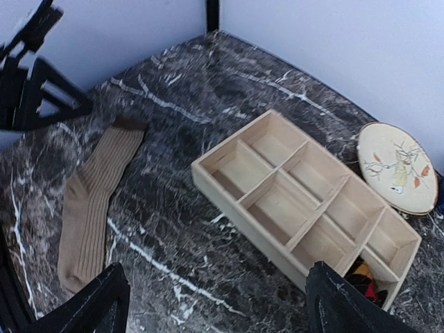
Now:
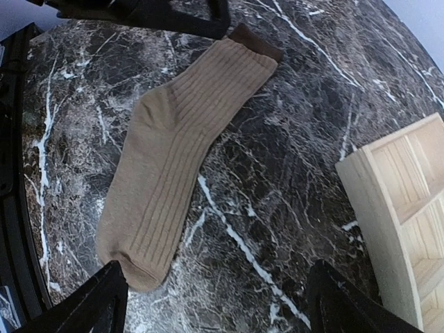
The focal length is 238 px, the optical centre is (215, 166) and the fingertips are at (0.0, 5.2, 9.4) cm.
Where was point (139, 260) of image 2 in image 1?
[83, 278]
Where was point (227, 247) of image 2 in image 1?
[133, 256]
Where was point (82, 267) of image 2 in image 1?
[54, 295]
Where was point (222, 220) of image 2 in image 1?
[126, 241]
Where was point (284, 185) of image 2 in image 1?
[160, 208]
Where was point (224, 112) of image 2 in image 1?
[114, 176]
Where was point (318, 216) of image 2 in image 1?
[190, 220]
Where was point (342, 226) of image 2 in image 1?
[211, 221]
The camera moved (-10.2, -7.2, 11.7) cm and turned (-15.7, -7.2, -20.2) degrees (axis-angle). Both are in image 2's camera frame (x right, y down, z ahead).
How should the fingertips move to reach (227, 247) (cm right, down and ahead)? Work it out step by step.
Match in image 1: (133, 256)
Lens distortion: significant, but it mostly cancels in the depth
With the camera's turn undone = (133, 256) rotated by (15.7, 7.2, 20.2) degrees = (155, 161)
Parallax in y = 161 − 247 = -86 px
Pixels from centre = 161 − 166 = -5 px
Depth = (focal length × move down − pixels from centre × move ahead) / parallax = (238 × (-7.2) − (-5) × 11.7) / (-86) = (-1713.6 − (-58.5)) / (-86) = -1655.1 / (-86) = 19.2 cm
Right of the camera ≈ 1.0 cm
Down from the camera ≈ 6.8 cm
Offset = (right, down, depth) − fingertips = (1.0, 6.8, 19.2) − (0.0, 5.2, 9.4) = (1.0, 1.6, 9.8) cm
Between the fingers? no
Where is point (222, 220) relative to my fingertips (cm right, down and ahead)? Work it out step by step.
Match in image 1: (126, 241)
Lens distortion: significant, but it mostly cancels in the depth
With the camera's turn undone = (126, 241) rotated by (15.7, 7.2, 20.2) degrees = (153, 146)
Parallax in y = 146 − 220 = -74 px
Pixels from centre = 146 − 166 = -20 px
Depth = (focal length × move down − pixels from centre × move ahead) / parallax = (238 × (-7.2) − (-20) × 11.7) / (-74) = (-1713.6 − (-234)) / (-74) = -1479.6 / (-74) = 20.0 cm
Right of the camera ≈ 0.6 cm
Down from the camera ≈ 4.7 cm
Offset = (right, down, depth) − fingertips = (0.6, 4.7, 20.0) − (0.0, 5.2, 9.4) = (0.6, -0.5, 10.6) cm
Between the fingers? no
